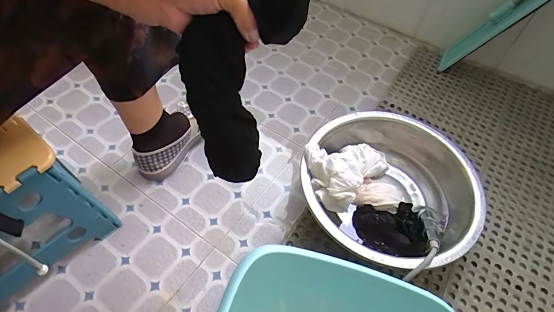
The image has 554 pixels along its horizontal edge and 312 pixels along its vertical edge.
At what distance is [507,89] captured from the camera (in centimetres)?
91.0

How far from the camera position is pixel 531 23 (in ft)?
2.52

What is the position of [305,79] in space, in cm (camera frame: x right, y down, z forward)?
(7.9, -21.5, 93.0)

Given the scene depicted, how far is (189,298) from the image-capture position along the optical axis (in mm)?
561

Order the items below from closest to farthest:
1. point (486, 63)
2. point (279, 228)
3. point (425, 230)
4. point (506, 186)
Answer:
point (425, 230) < point (279, 228) < point (506, 186) < point (486, 63)

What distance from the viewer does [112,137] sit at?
77.4 cm

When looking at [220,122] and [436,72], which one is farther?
[436,72]

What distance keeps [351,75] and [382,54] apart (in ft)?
0.56

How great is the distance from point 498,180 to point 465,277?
10.33 inches

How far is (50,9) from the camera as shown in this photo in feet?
1.24

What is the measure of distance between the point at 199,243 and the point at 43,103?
1.844ft

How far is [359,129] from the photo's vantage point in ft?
2.47

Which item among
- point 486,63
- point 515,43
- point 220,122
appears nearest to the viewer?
point 220,122

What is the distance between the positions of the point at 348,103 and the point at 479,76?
394mm

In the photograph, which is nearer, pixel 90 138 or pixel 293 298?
pixel 293 298

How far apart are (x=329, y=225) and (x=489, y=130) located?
553 mm

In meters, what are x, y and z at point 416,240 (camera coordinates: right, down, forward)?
(0.242, 0.147, 0.572)

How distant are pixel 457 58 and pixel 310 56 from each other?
40.4cm

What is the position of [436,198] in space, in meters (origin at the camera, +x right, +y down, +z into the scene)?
(0.316, 0.084, 0.655)

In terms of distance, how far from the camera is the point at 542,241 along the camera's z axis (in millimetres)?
644

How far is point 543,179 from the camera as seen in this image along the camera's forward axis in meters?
0.73

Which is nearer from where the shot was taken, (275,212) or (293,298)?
(293,298)

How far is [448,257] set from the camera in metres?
0.52
